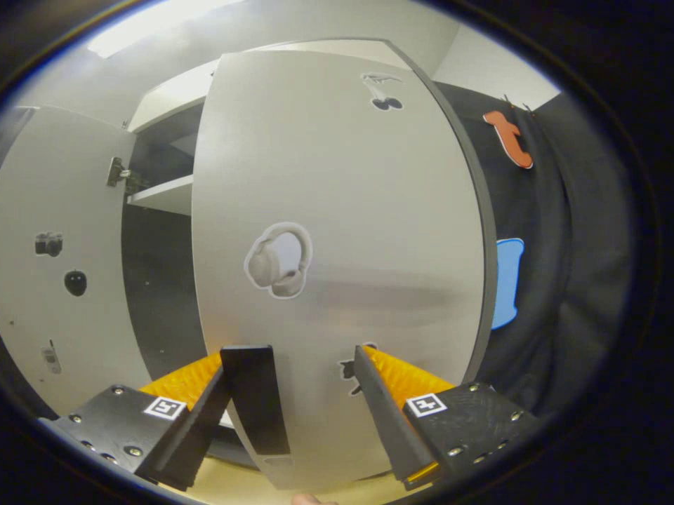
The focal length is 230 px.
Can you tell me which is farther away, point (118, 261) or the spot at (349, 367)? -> point (118, 261)
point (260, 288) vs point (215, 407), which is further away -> point (260, 288)
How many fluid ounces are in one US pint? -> 16 fluid ounces
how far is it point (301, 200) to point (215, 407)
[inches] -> 6.1
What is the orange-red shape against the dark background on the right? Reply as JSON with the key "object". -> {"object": "letter t"}
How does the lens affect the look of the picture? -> Strong fisheye distortion with dark edges
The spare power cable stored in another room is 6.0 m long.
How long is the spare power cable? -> 6.0 m
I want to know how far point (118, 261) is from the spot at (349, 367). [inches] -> 14.7
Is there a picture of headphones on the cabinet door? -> Yes, a headphones sticker is on the door.
